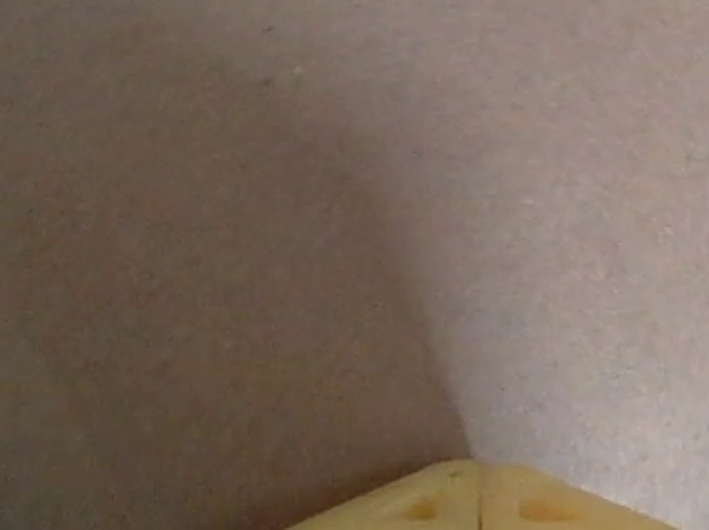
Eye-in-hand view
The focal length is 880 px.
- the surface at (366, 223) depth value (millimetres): 91
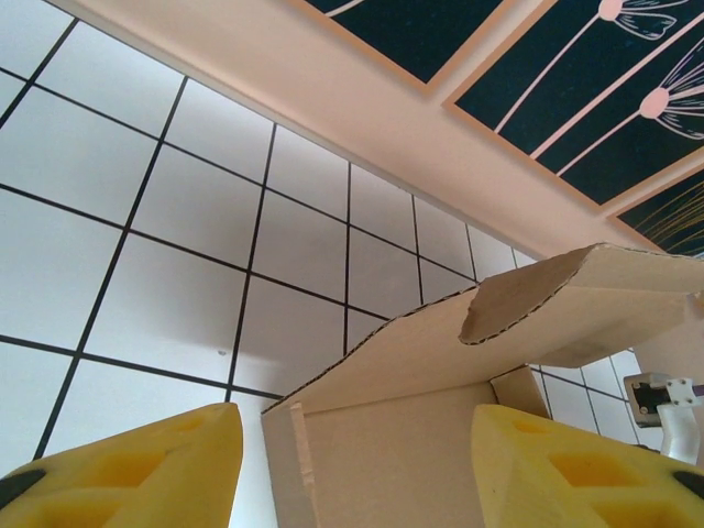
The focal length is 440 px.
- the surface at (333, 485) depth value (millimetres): 327
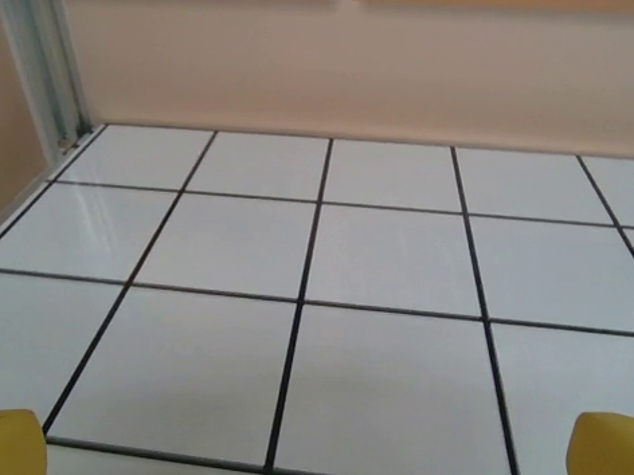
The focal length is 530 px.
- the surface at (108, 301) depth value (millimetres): 289
